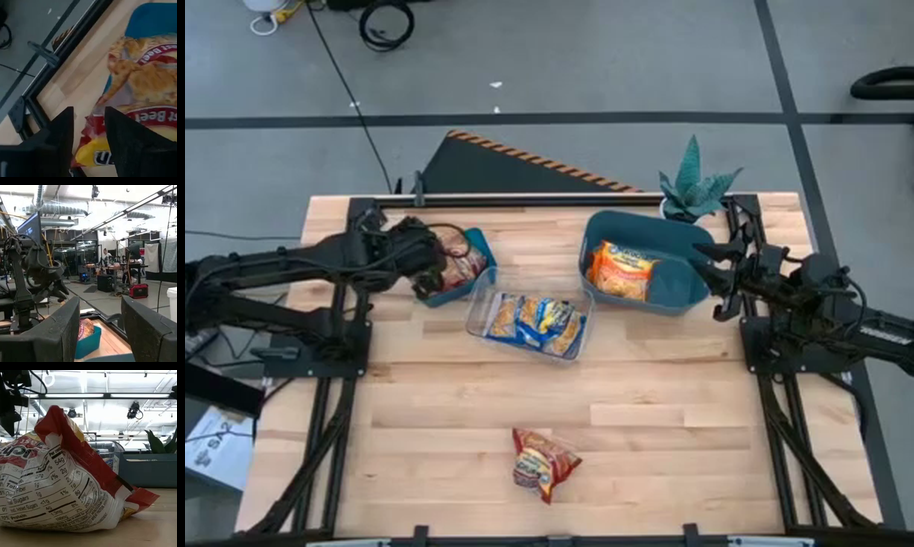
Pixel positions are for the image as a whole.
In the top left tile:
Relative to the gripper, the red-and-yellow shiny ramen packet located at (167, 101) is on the right.
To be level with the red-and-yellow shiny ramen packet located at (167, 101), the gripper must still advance 0.051 meters.
